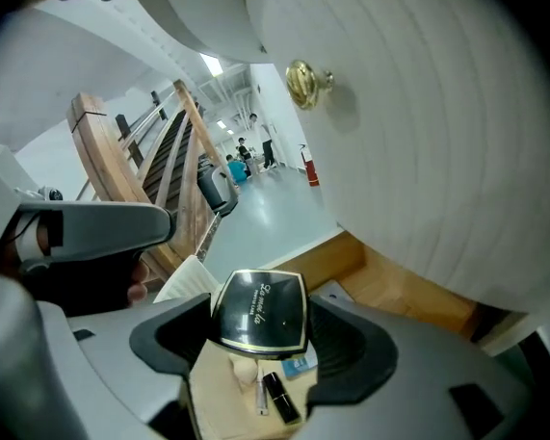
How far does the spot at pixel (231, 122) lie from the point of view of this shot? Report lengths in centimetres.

353.9 centimetres.

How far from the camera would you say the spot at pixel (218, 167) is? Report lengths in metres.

1.802 metres.

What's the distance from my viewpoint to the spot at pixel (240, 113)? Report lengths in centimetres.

344.2 centimetres.

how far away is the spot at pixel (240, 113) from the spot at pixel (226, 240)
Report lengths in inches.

150.9 inches.

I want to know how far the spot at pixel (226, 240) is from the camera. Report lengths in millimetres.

1261 millimetres.

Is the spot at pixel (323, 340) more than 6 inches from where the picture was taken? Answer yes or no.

No.

